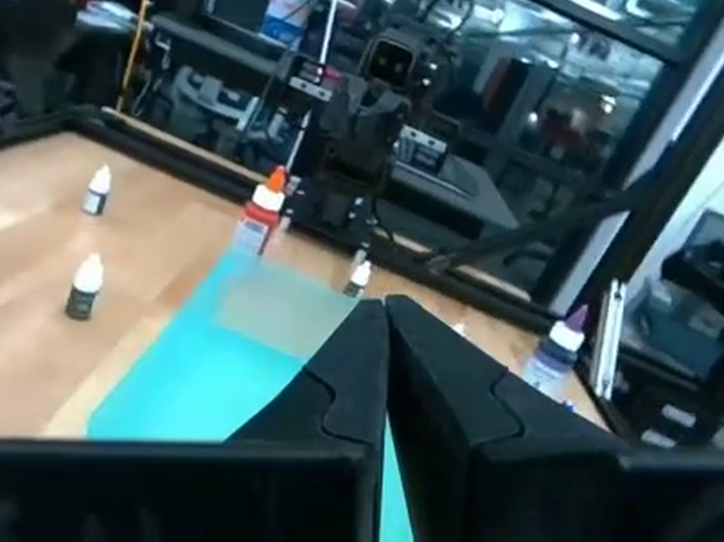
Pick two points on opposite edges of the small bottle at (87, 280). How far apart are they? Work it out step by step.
True span ≈ 4.8 cm
Opposite edges: (77, 318), (95, 254)
Apparent span = √((95 - 77)² + (318 - 254)²) = 66 px
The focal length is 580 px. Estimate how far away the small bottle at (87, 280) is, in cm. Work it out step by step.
Distance = focal length · true span / apparent span = 580 · 4.8 / 66 = 42.2 cm
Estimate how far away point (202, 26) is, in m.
1.152
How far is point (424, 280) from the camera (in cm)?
77.6
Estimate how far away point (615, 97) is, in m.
2.932
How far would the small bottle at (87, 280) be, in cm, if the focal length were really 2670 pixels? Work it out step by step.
Distance = focal length · true span / apparent span = 2670 · 4.8 / 66 = 194.2 cm
